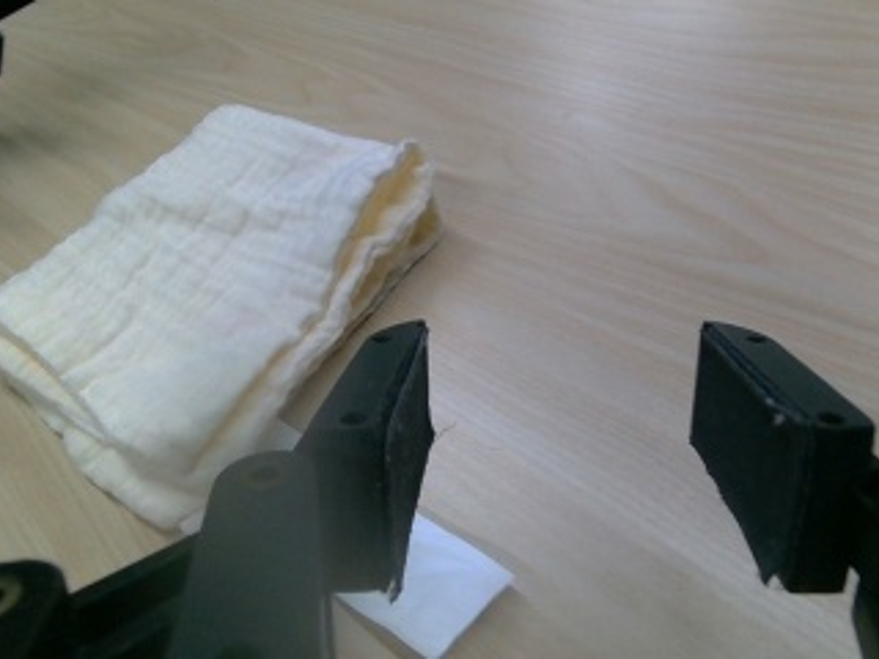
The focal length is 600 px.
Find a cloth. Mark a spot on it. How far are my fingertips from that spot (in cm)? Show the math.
Where the fingertips would meet: at (557, 363), depth ~ 11.2 cm
Cloth: at (201, 300), depth ~ 21.0 cm
Ahead = object depth - fingertip depth = 21.0 - 11.2 = 9.8 cm
Right of the fingertips ~ -11.7 cm
Down from the fingertips ~ -1.6 cm
Total distance = sqrt(ahead**2 + right**2 + down**2) = sqrt(9.8**2 + (-11.7)**2 + (-1.6)**2) = 15.3 cm
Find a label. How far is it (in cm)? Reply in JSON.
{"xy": [438, 583], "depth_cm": 15.3}
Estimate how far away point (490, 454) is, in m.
0.17
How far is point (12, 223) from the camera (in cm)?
29.7
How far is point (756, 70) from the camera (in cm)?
25.6
